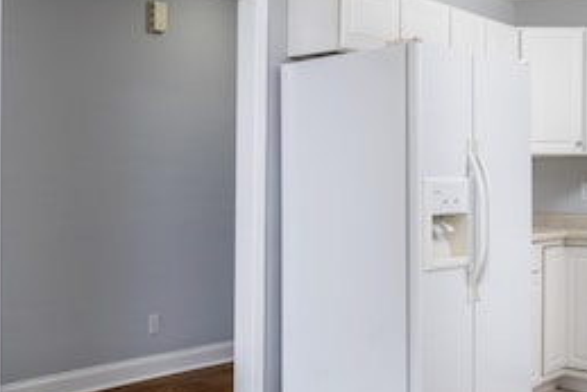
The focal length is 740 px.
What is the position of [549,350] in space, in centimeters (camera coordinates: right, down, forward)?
(134, 81, 396)

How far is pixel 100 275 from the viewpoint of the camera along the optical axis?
411 centimetres

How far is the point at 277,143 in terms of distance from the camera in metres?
3.33

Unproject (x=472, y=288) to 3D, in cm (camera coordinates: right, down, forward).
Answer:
(72, 38, 305)

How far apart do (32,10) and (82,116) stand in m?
0.61

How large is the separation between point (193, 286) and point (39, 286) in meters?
1.09

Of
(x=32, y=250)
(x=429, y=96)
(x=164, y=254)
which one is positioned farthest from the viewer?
(x=164, y=254)

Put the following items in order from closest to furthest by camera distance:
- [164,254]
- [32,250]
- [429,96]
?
[429,96]
[32,250]
[164,254]

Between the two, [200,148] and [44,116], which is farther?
[200,148]

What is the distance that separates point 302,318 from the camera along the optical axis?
323 centimetres

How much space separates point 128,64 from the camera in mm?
4230

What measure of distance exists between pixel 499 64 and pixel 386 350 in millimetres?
1303

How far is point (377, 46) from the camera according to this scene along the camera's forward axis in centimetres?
334

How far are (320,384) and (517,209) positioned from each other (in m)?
1.17

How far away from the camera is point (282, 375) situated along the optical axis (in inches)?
132

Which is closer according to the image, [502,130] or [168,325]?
[502,130]

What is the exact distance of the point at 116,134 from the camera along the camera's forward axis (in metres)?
4.19

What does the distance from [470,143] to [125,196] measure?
6.81ft

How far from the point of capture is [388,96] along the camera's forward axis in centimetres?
290

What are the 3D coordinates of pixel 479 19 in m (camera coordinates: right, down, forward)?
(0.99, -0.95, 4.02)

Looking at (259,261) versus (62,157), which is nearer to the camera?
(259,261)

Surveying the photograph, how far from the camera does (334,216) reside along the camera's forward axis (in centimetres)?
311

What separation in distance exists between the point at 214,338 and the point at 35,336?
131 centimetres
